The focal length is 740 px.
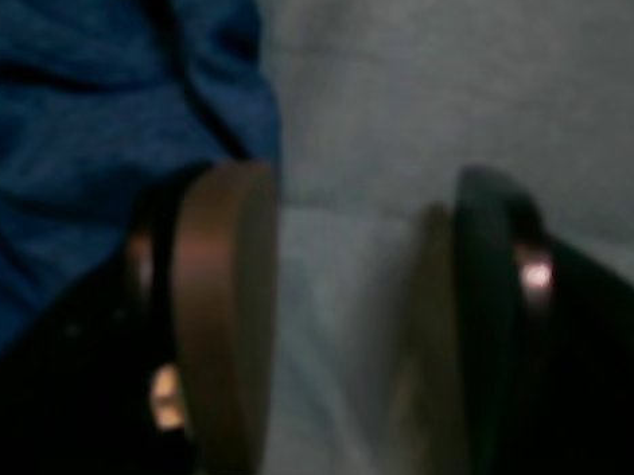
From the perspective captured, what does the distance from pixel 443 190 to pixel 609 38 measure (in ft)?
0.118

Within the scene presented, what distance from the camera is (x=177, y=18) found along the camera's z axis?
5.08 inches

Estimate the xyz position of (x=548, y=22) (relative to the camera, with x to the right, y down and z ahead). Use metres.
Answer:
(0.038, -0.035, 0.120)

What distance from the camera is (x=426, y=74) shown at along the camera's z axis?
12.7 centimetres

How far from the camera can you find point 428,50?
0.415 ft

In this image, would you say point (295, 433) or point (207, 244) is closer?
point (207, 244)

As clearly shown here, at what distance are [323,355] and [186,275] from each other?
0.154ft

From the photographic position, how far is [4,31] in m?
0.131

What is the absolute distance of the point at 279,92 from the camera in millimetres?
135

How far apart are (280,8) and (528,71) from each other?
4.7cm

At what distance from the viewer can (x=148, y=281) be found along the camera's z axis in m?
0.087

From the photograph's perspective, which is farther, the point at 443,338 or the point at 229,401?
the point at 443,338

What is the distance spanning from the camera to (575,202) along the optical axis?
117 mm

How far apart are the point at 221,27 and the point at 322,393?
2.57 inches

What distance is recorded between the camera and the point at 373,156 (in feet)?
0.424

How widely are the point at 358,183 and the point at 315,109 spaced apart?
0.016 meters

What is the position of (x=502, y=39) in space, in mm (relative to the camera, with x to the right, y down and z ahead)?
(31, -33, 123)

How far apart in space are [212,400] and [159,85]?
0.065 metres

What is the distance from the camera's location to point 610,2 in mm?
117

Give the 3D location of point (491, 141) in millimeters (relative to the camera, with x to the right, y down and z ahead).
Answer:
(29, -16, 123)

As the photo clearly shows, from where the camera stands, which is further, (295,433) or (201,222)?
(295,433)
